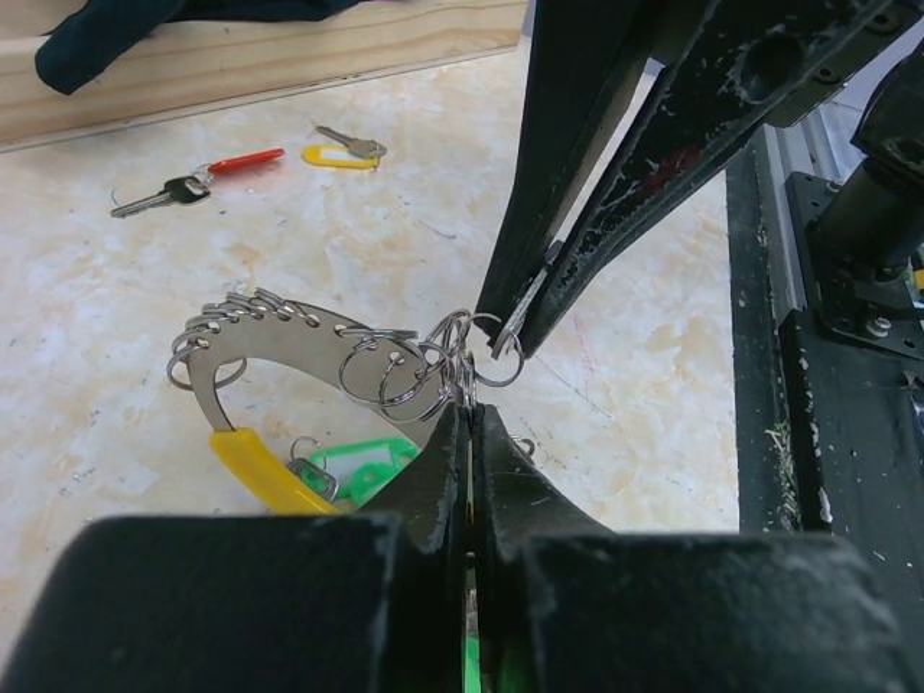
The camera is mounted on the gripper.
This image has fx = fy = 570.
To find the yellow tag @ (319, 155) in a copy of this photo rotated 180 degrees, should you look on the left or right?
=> Right
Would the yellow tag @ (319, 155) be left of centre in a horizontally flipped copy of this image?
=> No
